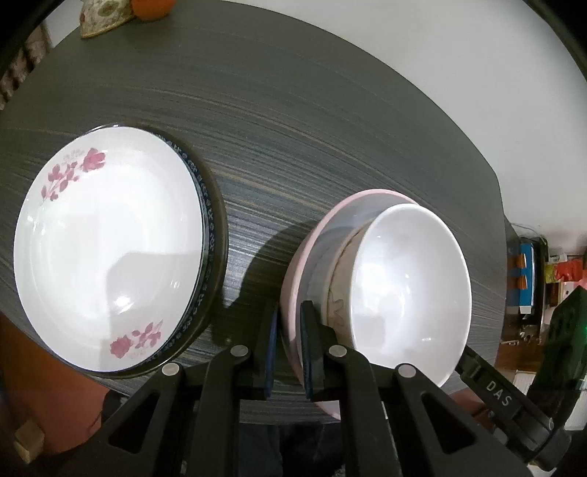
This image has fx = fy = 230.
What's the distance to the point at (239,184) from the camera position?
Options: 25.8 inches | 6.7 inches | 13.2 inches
6.7 inches
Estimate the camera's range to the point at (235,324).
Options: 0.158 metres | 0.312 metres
0.158 metres
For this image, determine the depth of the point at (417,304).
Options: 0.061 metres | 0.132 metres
0.132 metres
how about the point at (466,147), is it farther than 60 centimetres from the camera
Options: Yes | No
No
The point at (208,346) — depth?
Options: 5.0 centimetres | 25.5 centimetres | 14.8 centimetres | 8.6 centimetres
14.8 centimetres
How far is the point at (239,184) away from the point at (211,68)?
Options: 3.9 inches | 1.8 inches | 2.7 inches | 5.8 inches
5.8 inches
